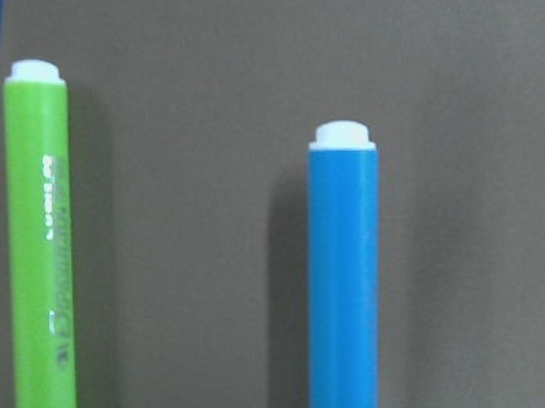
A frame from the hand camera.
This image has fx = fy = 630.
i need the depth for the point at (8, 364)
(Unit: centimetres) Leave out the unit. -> 17.9
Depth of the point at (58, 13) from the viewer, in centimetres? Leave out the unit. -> 17.3
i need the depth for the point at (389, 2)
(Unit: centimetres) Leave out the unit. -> 16.9
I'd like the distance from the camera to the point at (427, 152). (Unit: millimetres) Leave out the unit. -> 171
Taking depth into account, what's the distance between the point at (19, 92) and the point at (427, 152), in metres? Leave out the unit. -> 0.107
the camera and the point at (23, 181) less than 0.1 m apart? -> No
